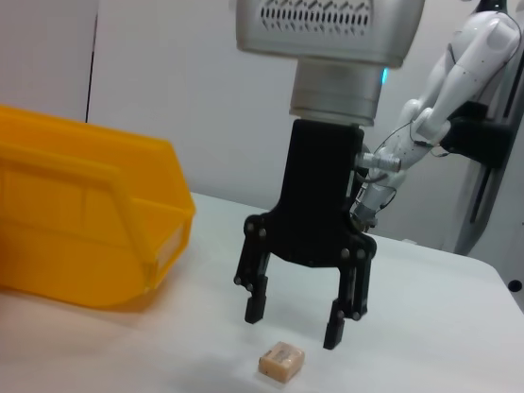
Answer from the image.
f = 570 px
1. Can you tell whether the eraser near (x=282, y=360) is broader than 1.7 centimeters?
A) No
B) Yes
B
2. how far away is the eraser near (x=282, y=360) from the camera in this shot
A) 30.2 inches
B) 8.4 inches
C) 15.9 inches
C
